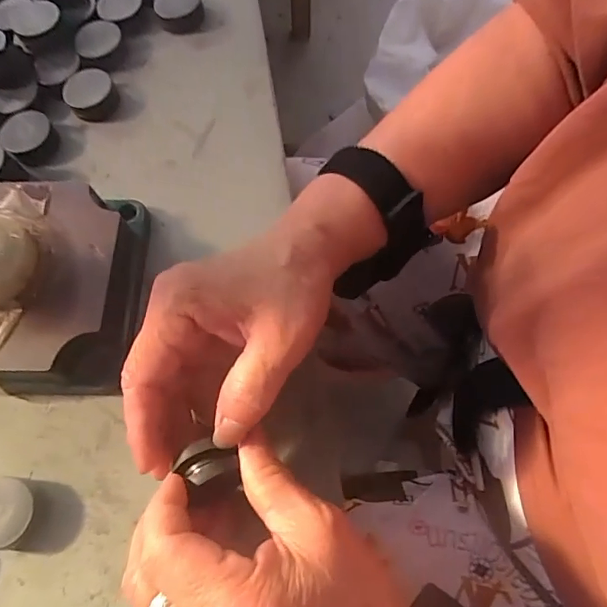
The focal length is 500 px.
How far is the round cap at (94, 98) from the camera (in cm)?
33.4
